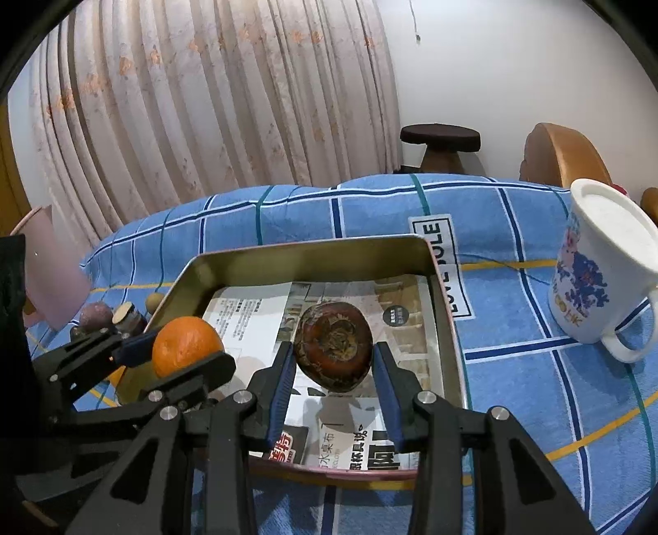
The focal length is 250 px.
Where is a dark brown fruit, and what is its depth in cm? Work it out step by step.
Location: (332, 337)
Opposite edges: (333, 302), (333, 391)
Span in the image = 391 - 302 = 89 px
Actual span ≈ 4.2 cm
Distance = focal length * actual span / span in the image = 250 * 4.2 / 89 = 11.8 cm
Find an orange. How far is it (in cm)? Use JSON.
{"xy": [186, 338], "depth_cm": 11.7}
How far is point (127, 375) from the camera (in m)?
0.121
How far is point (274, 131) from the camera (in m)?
1.084
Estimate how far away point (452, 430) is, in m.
0.060
